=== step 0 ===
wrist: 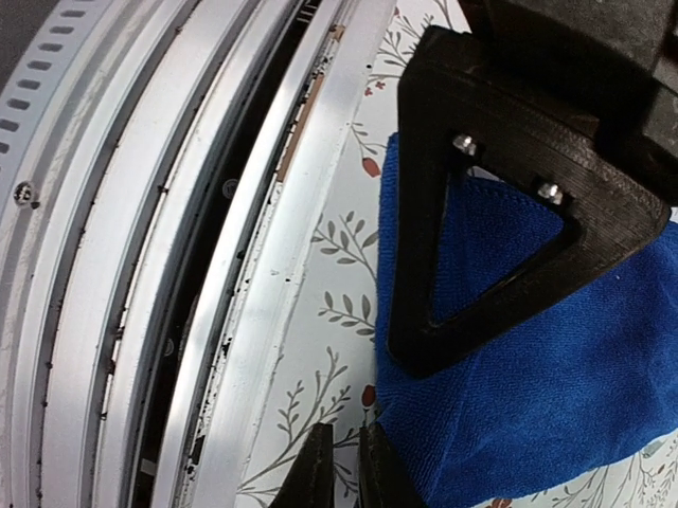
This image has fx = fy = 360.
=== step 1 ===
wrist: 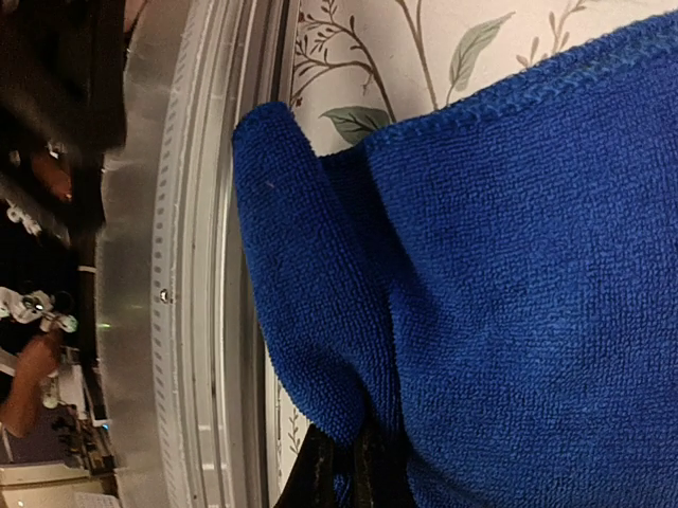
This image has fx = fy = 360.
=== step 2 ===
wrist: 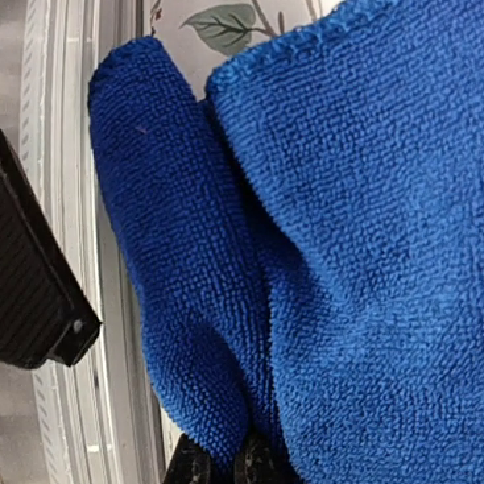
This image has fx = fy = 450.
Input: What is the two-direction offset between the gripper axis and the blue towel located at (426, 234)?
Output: Right 1.3 inches; up 2.2 inches.
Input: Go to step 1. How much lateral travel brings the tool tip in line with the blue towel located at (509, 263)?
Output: Right 1.4 inches.
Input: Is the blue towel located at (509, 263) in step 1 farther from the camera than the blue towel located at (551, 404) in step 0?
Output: No.
